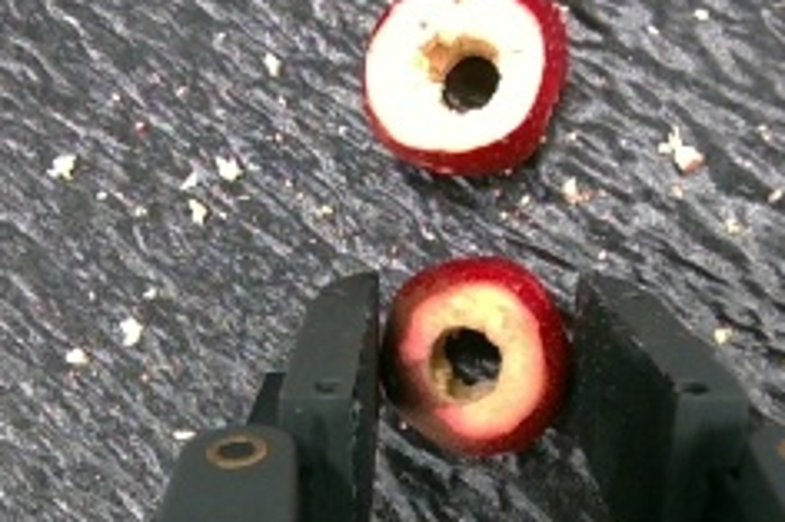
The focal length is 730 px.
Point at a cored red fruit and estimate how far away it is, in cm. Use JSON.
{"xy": [477, 340], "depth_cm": 9.1}
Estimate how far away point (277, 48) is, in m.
0.128
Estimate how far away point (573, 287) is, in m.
0.115
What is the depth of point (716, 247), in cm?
10.9
